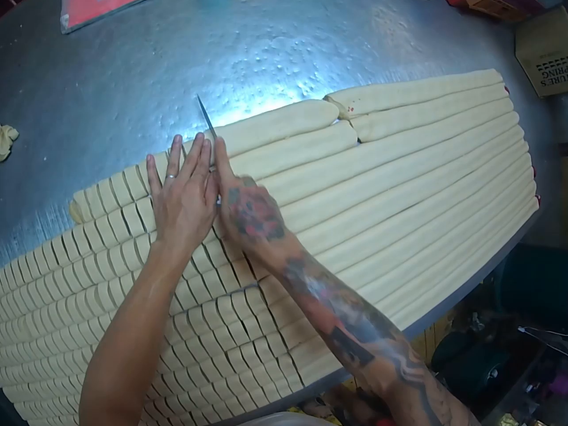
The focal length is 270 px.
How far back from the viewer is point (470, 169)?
1.867 ft

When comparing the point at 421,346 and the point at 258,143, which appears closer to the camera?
the point at 258,143

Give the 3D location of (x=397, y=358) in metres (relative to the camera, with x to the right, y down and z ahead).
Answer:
(0.138, 0.171, 0.270)

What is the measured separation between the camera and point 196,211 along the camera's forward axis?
0.38m

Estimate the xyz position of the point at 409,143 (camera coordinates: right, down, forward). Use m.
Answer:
(0.265, -0.148, 0.517)

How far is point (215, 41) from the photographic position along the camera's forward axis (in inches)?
17.31

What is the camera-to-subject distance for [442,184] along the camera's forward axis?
1.788 ft

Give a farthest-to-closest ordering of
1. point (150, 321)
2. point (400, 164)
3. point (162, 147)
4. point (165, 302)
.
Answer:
point (400, 164) → point (162, 147) → point (165, 302) → point (150, 321)

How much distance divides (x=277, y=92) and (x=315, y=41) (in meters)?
0.16

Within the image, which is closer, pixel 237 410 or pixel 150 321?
pixel 150 321

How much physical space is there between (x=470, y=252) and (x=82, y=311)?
87.0cm

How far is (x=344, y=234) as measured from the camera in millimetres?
491

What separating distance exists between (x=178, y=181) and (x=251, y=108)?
191 millimetres

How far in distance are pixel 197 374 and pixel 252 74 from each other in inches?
22.54

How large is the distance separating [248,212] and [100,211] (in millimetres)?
256

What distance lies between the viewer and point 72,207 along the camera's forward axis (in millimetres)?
362

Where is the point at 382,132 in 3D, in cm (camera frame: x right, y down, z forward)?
(19.7, -16.0, 50.2)

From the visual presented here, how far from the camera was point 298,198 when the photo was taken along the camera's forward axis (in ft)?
1.54

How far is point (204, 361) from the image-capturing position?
429 mm

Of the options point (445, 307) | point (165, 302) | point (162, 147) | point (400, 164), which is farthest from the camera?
point (445, 307)

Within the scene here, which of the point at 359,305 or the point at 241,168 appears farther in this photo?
the point at 241,168

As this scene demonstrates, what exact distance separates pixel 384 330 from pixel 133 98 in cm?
54.0

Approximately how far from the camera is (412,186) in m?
0.52
